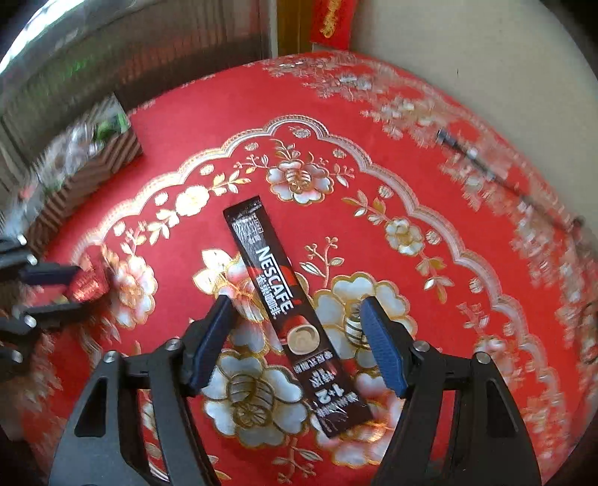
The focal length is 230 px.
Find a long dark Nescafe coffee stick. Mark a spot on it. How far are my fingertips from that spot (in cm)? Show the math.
Where the fingertips would meet: pixel (297, 308), depth ≈ 12.9 cm
Long dark Nescafe coffee stick: pixel (291, 310), depth ≈ 11.3 cm
Ahead = object depth − fingertip depth = 11.3 − 12.9 = -1.6 cm
Right of the fingertips ≈ -0.3 cm
Down from the fingertips ≈ -0.3 cm
Straight-line distance = √(ahead² + right² + down²) = √((-1.6)² + (-0.3)² + (-0.3)²) = 1.7 cm
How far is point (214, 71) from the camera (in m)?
0.444
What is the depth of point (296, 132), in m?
0.196
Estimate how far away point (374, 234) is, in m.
0.145
